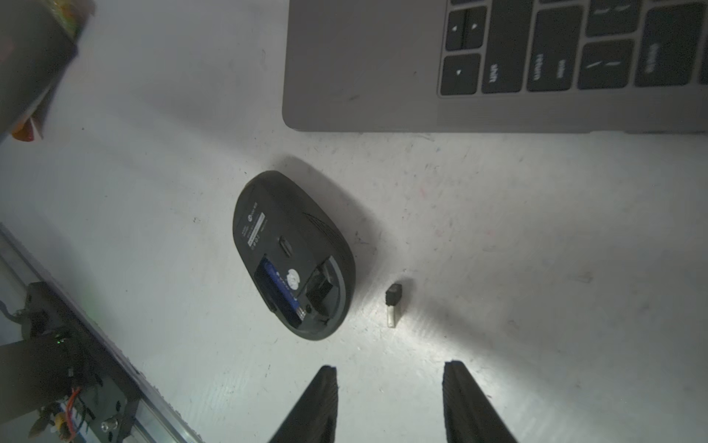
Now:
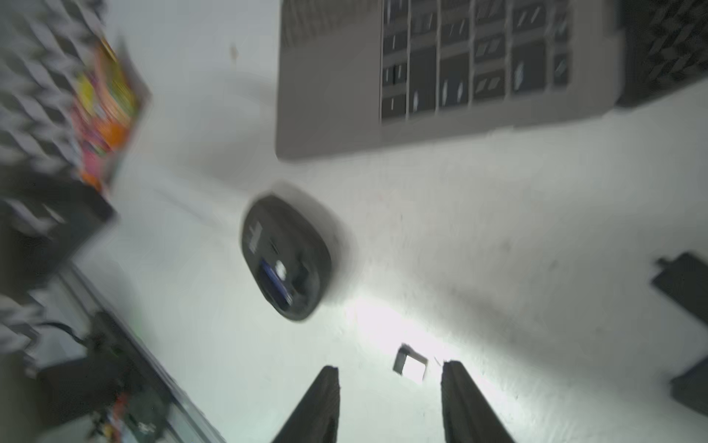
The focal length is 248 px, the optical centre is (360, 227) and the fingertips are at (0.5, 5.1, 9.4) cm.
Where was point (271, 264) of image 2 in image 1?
[279, 268]
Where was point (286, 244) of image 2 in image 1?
[300, 246]
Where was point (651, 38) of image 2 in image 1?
out of view
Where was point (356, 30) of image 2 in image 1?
out of view
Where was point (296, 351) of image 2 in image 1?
[307, 368]
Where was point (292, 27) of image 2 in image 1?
out of view
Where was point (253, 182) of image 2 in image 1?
[247, 148]
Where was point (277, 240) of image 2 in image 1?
[288, 238]
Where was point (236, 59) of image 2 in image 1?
out of view
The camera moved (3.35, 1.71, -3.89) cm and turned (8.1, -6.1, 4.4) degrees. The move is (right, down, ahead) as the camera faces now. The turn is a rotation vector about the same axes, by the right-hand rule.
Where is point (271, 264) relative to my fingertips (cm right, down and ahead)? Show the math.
Same point in image 1: (279, 268)
Lens distortion: small
Without the rotation = (279, 268) rotated by (-8.1, 6.1, -4.4) degrees = (310, 309)
Disparity in y = 309 − 264 = 45 px
Pixels from centre = 309 − 227 = 82 px
Depth = (focal length × move down − pixels from centre × move ahead) ÷ disparity = (248 × 1.71 − 82 × (-3.89)) ÷ 45 = (424.08 − (-318.98)) ÷ 45 = 743.06 ÷ 45 = 16.5 cm
Right of the camera ≈ -5.9 cm
Down from the camera ≈ 2.3 cm
Offset = (right, down, depth) − fingertips = (-5.9, 2.3, 16.5) − (0.5, 5.1, 9.4) = (-6.4, -2.8, 7.1) cm
Is that point where the fingertips would close? no
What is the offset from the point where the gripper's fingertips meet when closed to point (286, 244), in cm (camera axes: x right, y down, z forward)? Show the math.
Same point in image 1: (300, 246)
Lens distortion: small
Without the rotation = (300, 246) rotated by (-8.1, 6.1, -4.4) degrees = (329, 285)
Disparity in x = 329 − 286 = 43 px
Pixels from centre = 329 − 360 = -31 px
Depth = (focal length × move right − pixels from centre × move ahead) ÷ disparity = (248 × 3.35 − (-31) × (-3.89)) ÷ 43 = (830.8 − 120.59) ÷ 43 = 710.21 ÷ 43 = 16.5 cm
Right of the camera = (x − centre x) × depth ÷ focal length = (286 − 360) × 16.5 ÷ 248 = -4.9 cm
Down from the camera = (y − centre y) × depth ÷ focal length = (244 − 227) × 16.5 ÷ 248 = 1.1 cm
Offset = (right, down, depth) − fingertips = (-4.9, 1.1, 16.5) − (0.5, 5.1, 9.4) = (-5.4, -4.0, 7.1) cm
Is that point where the fingertips would close? no
